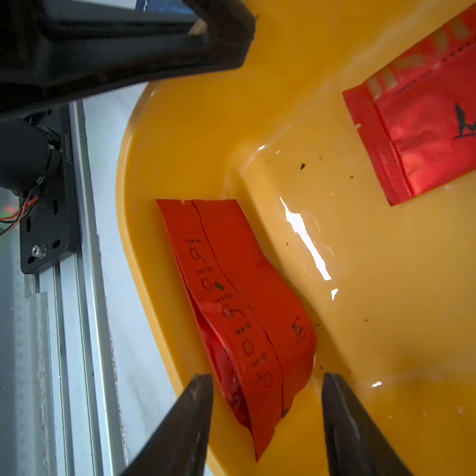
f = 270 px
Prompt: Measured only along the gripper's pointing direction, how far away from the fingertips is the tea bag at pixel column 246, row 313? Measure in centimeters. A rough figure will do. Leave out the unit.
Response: 3

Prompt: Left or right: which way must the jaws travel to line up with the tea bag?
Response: left

